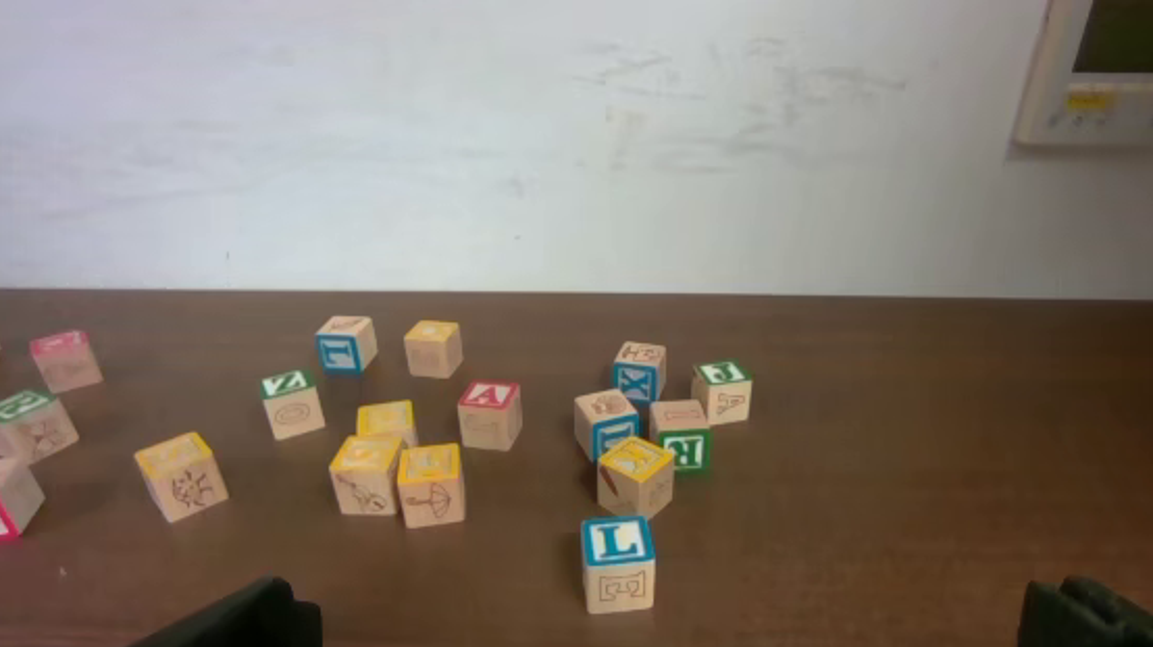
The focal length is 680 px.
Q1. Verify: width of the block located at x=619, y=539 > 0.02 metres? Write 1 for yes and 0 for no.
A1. 1

